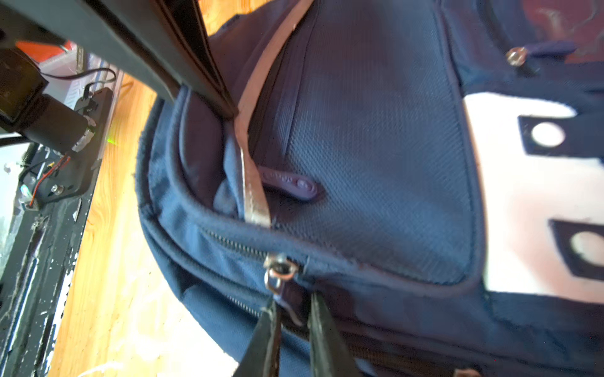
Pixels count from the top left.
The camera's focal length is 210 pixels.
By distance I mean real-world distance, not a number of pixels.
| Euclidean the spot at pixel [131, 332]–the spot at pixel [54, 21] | 24.7 cm. |
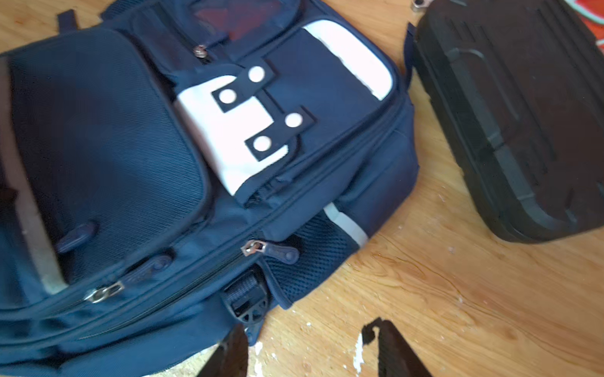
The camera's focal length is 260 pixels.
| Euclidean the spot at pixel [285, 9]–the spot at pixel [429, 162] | 22.3 cm. |
